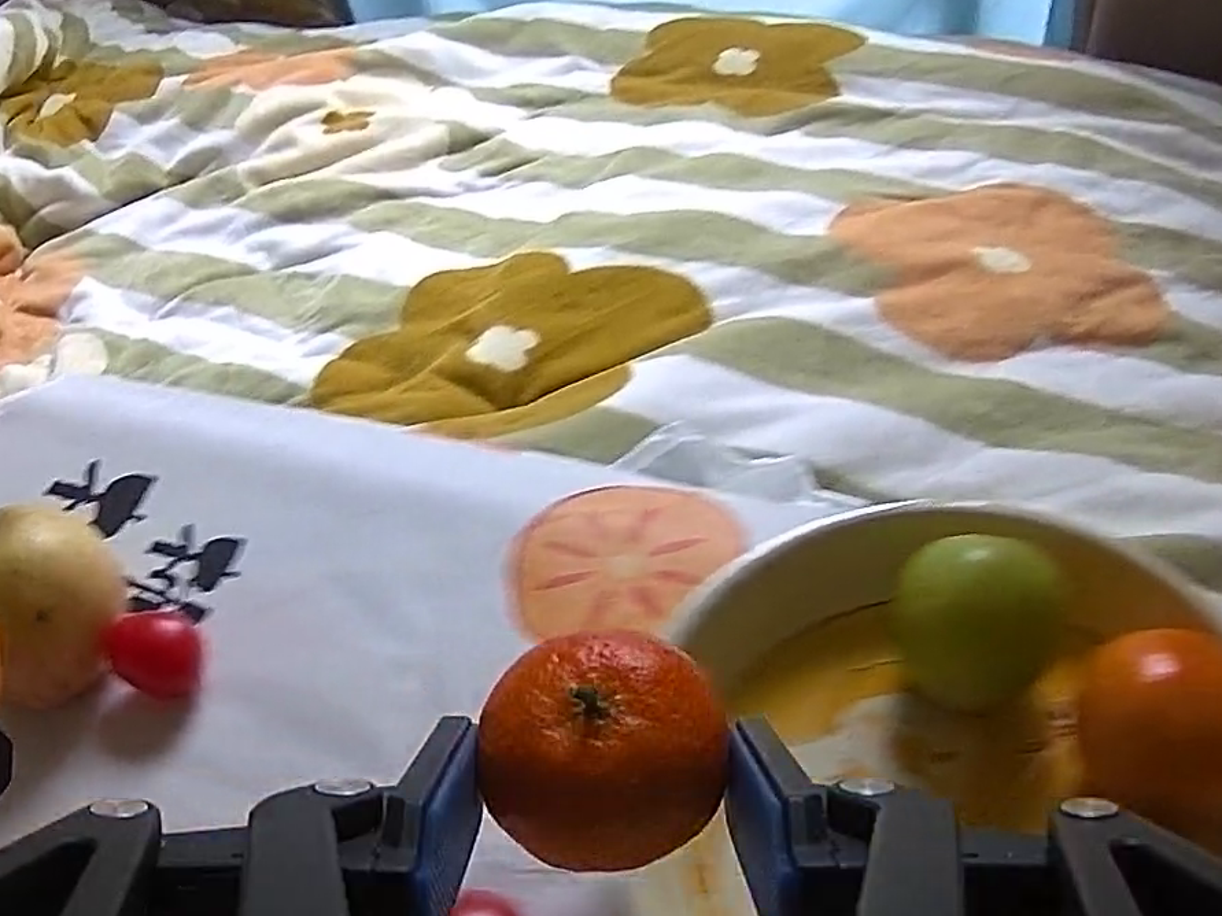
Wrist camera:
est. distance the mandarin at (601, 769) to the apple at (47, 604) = 26.2 cm
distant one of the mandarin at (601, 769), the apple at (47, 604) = the apple
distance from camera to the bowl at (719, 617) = 30.2 cm
